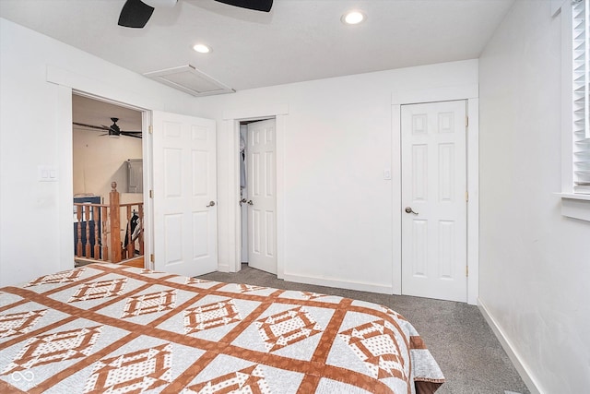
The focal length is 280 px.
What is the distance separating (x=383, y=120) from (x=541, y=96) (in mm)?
1510

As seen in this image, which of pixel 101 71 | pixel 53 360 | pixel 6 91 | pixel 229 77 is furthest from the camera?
pixel 229 77

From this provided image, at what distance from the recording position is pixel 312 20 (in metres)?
2.02

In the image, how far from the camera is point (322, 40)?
228 centimetres

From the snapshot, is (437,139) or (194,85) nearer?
(437,139)

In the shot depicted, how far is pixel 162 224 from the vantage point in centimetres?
318

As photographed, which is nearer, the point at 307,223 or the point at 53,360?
the point at 53,360

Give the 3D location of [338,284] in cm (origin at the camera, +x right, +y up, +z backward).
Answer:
(48, -97, -310)

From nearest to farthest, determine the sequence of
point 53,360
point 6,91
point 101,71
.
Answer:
point 53,360
point 6,91
point 101,71

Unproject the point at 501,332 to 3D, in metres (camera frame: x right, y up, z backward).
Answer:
(1.47, -0.96, -1.99)

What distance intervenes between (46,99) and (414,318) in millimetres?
3484

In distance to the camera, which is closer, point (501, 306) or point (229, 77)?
point (501, 306)

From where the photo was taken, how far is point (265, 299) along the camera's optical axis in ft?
4.05

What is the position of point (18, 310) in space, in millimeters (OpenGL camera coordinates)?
(-1122, -461, -1142)

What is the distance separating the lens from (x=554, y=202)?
1.36 m

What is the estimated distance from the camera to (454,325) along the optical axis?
2.28 meters

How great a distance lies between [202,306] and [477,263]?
256cm

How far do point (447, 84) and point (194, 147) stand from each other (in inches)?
111

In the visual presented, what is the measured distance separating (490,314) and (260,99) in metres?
3.14

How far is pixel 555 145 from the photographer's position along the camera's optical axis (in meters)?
1.34

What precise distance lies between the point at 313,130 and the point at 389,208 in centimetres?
120

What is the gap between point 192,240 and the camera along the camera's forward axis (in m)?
3.44

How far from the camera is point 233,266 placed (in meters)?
3.65
